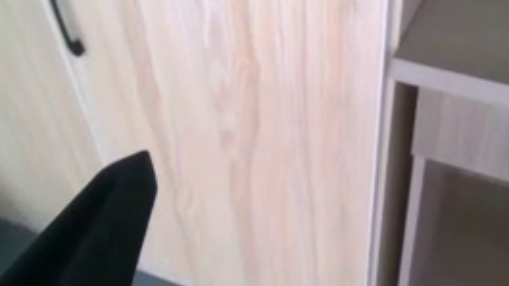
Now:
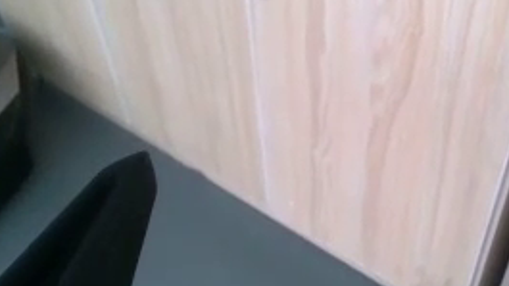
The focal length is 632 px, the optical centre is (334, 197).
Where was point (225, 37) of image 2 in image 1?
[52, 101]
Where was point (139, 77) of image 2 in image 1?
out of view
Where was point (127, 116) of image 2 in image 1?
out of view
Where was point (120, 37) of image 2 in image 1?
out of view
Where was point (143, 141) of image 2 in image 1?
out of view
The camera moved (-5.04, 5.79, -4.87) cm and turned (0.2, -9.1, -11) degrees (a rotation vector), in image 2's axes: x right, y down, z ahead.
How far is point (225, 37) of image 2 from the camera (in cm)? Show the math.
Same point in image 1: (52, 101)
Lens distortion: small
Without the rotation = (52, 101) rotated by (-0.2, 9.1, 11) degrees = (186, 68)
Disparity in x = 186 - 225 = -39 px
Pixels from centre = 186 - 334 = -148 px
Depth = (focal length * move right - pixels from centre * move ahead) / disparity = (632 * (-5.04) - (-148) * (-4.87)) / (-39) = (-3185.28 - 720.76) / (-39) = -3906.04 / (-39) = 100.2 cm
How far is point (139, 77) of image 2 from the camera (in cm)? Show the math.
Same point in image 1: out of view, so can't triangulate
Estimated depth: about 122.1 cm
